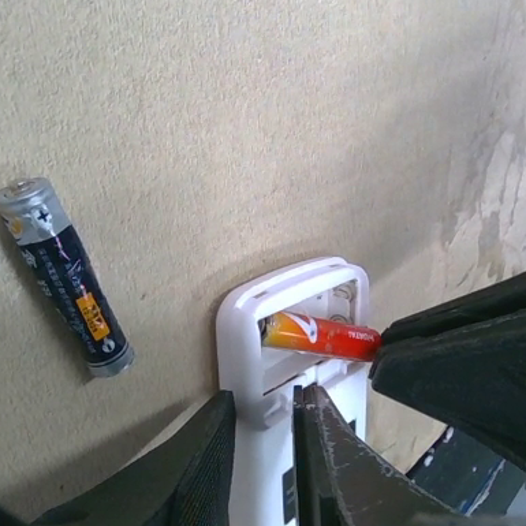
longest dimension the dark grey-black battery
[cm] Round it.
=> 4
